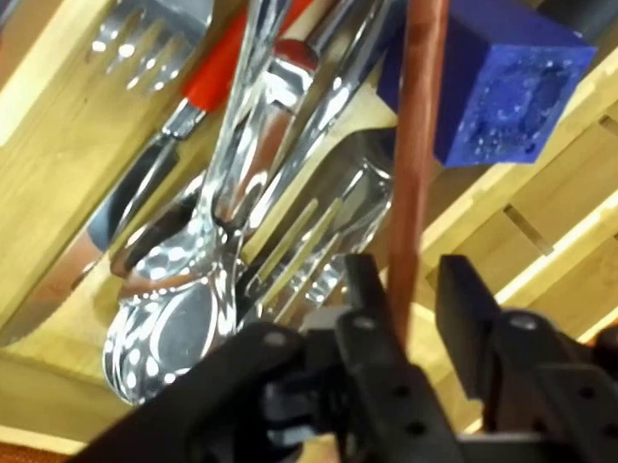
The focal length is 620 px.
- Which one is farther, camera-wise: the blue block at x=509, y=85 or point x=144, y=191?
- Point x=144, y=191
- distance camera point x=106, y=51
Use centimetres.
- About 18.1 cm
- Distance between the red handle at x=220, y=71 and the blue block at x=509, y=85 please
Use centimetres.
- About 8.9 cm
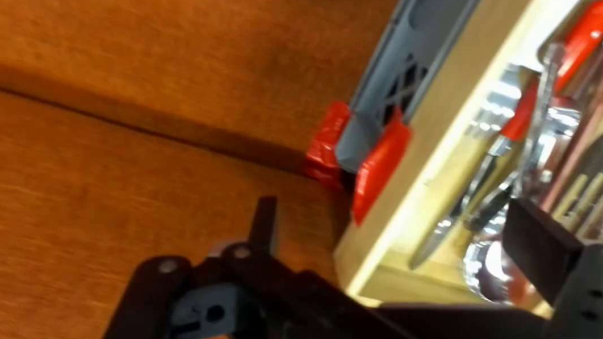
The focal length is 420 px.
- Which one is farther, camera-wise: point x=588, y=267 or point x=456, y=157?
- Point x=456, y=157
- distance camera point x=348, y=13
Use centimetres.
- About 33.8 cm
- Distance between point x=588, y=267 and the grey crate at x=436, y=12 please
Use centimetres.
- About 24.8 cm
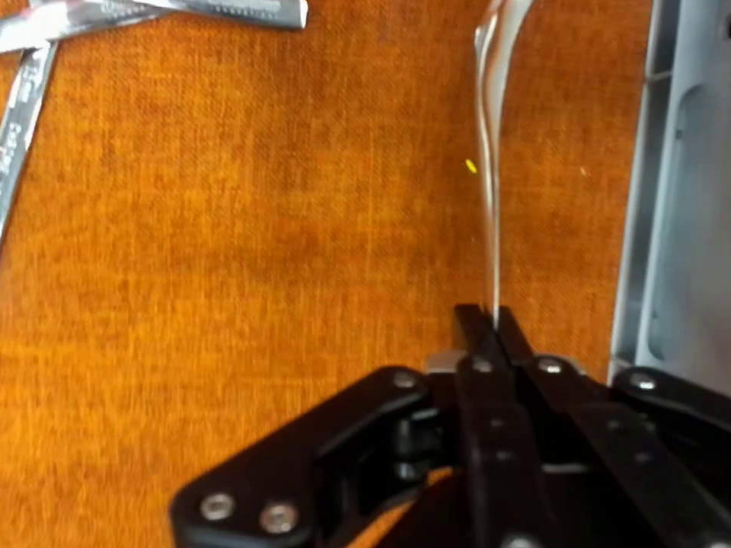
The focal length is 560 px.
- Which one is farther, camera-wise: point x=92, y=23 or point x=648, y=428?
- Point x=92, y=23
- distance camera point x=123, y=25
Use centimetres.
- About 22.4 cm
- Distance between point x=648, y=428 and point x=92, y=23 please
Use centimetres.
- About 23.2 cm
